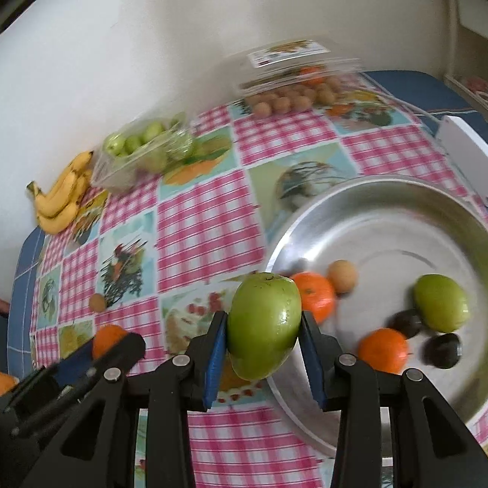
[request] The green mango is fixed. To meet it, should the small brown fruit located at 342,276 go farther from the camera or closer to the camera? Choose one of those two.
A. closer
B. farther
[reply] A
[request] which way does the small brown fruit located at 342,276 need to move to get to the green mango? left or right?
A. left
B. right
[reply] A
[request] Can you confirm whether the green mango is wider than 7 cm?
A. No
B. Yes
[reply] A
